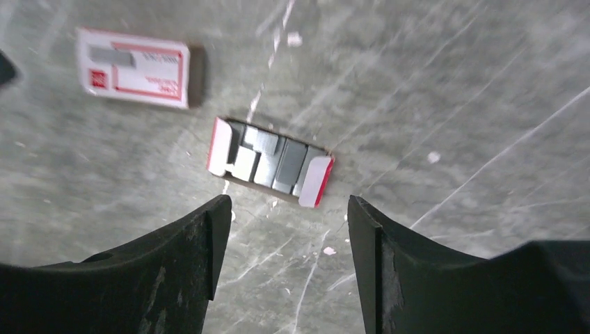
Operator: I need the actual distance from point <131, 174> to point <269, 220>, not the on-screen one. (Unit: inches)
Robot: 4.1
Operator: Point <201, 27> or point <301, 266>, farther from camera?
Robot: point <301, 266>
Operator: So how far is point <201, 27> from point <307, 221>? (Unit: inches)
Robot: 5.6
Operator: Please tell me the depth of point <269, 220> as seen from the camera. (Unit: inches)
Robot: 8.4
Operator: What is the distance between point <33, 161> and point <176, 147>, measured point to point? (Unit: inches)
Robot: 4.4
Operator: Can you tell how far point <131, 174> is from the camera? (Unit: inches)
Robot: 8.4
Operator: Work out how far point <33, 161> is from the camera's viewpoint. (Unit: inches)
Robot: 8.6
